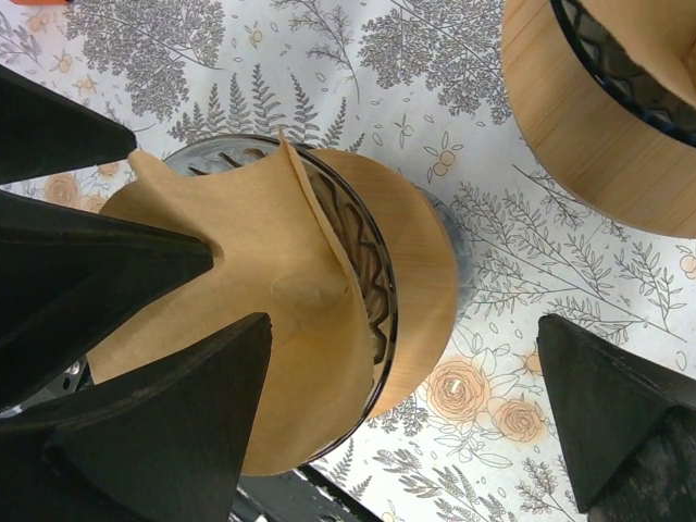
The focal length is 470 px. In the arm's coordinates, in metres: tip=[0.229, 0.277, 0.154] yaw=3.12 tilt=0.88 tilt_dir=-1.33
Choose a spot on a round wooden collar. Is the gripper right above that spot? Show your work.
Round wooden collar: at (671, 189)
Spot straight below the gripper: (403, 324)
Offset right in the image: about 0.076 m
Offset up in the image: about 0.040 m
Image right, in the arm's axes = (cos(yaw), sin(yaw)) = (cos(3.12), sin(3.12)) = (-1.000, 0.022)
Image up, in the arm's axes = (-sin(yaw), cos(yaw)) = (-0.022, -1.000)
Move = offset right * image right + offset up * image up = 0.076 * (-1.000, 0.022) + 0.040 * (-0.022, -1.000) = (-0.077, -0.038) m
Target = tip + move = (0.229, 0.277) + (-0.077, -0.038) = (0.152, 0.239) m
Length of the move = sqrt((-0.077)^2 + (-0.038)^2) = 0.086 m
Lined up (within 0.02 m)? 0.086 >= 0.02, so no
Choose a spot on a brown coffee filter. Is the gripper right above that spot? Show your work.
Brown coffee filter: at (281, 274)
Spot straight below the gripper: (403, 324)
Offset right in the image: about -0.043 m
Offset up in the image: about 0.015 m
Image right, in the arm's axes = (cos(yaw), sin(yaw)) = (cos(3.12), sin(3.12)) = (-1.000, 0.022)
Image up, in the arm's axes = (-sin(yaw), cos(yaw)) = (-0.022, -1.000)
Move = offset right * image right + offset up * image up = -0.043 * (-1.000, 0.022) + 0.015 * (-0.022, -1.000) = (0.043, -0.016) m
Target = tip + move = (0.229, 0.277) + (0.043, -0.016) = (0.272, 0.261) m
Length of the move = sqrt(0.043^2 + (-0.016)^2) = 0.046 m
Lined up (within 0.02 m)? 0.046 >= 0.02, so no
